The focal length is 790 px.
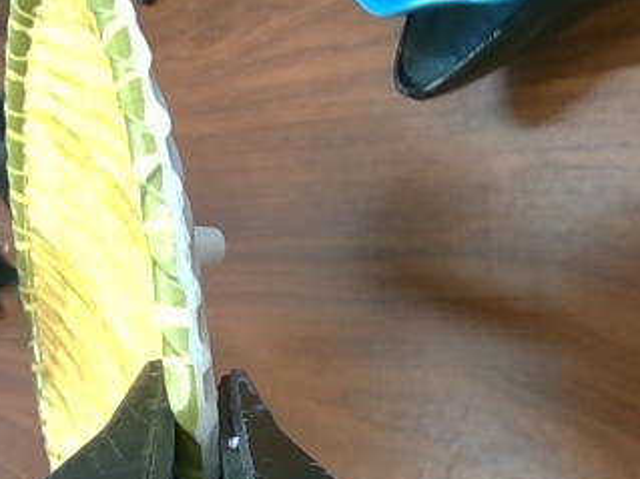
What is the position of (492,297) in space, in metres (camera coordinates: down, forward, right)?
(0.022, 0.308, 0.064)

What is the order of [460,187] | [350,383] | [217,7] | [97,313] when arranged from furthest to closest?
[217,7]
[350,383]
[460,187]
[97,313]

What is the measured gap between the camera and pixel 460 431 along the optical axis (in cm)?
30.9

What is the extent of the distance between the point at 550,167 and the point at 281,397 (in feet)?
0.548

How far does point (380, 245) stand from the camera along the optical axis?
351 mm

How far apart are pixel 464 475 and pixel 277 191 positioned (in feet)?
0.558

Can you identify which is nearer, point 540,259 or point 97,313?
point 97,313

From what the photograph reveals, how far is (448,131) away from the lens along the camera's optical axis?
0.333 m

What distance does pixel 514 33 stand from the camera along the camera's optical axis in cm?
27.9

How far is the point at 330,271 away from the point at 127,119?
25.9 cm

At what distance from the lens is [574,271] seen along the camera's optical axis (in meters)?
0.287

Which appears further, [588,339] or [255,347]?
[255,347]

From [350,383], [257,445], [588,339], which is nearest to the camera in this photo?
[257,445]

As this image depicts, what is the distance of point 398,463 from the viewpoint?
1.077 ft

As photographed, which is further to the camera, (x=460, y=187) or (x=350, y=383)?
(x=350, y=383)

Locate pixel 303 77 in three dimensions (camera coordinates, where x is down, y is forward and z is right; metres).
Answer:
(-0.081, 0.402, -0.009)

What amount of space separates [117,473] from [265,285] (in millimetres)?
317

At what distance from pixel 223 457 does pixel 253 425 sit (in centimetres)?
1.1

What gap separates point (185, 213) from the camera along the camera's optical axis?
11.3 cm

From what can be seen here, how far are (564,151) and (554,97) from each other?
2.1 centimetres

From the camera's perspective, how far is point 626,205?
10.90 inches

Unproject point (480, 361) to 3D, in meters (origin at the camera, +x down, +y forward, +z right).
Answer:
(0.047, 0.308, 0.060)

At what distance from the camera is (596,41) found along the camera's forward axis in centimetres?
29.3
